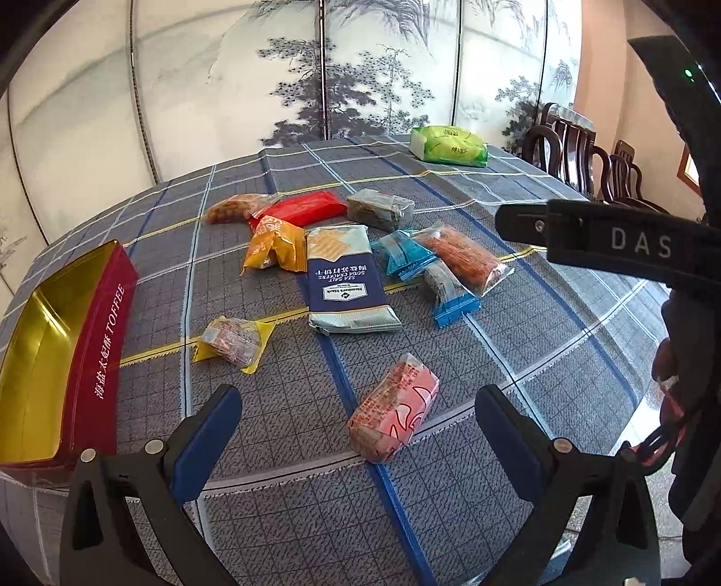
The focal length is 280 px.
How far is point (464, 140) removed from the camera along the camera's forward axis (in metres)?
0.434

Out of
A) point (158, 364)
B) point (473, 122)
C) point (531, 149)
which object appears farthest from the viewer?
point (531, 149)

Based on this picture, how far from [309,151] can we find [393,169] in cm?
20.4

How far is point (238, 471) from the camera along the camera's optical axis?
123 millimetres

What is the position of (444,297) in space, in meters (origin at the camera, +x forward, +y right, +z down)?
(0.193, 0.062, -0.006)

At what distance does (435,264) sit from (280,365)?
0.135m

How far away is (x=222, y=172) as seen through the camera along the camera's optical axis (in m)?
0.449

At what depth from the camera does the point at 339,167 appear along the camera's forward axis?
0.419 metres

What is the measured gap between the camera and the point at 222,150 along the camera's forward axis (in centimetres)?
59.6

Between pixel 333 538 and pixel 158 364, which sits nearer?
pixel 333 538

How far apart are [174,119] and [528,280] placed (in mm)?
819

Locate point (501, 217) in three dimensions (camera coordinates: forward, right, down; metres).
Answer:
(0.119, 0.071, -0.044)

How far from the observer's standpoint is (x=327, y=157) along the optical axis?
463 millimetres

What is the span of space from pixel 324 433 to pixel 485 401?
0.295 ft

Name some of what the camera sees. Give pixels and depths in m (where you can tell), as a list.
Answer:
- tin (106, 343)
- pink pack (394, 410): 0.120 m

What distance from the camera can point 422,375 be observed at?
133 millimetres

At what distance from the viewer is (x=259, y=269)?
0.240 metres

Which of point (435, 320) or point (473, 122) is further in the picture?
point (473, 122)
